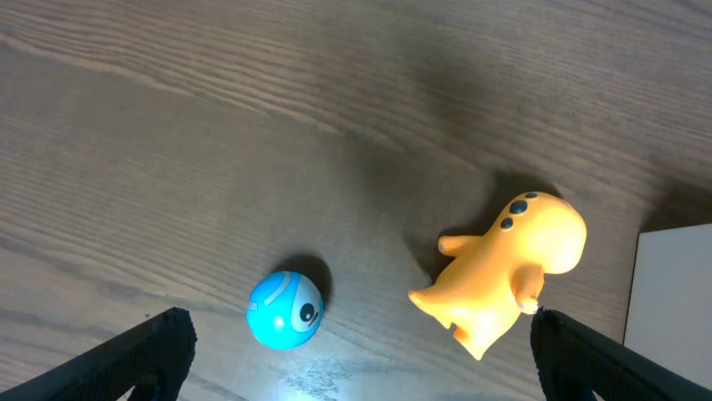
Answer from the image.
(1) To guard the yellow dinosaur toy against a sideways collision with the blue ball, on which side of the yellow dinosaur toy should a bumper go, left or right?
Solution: left
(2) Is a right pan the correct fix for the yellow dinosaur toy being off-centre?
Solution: yes
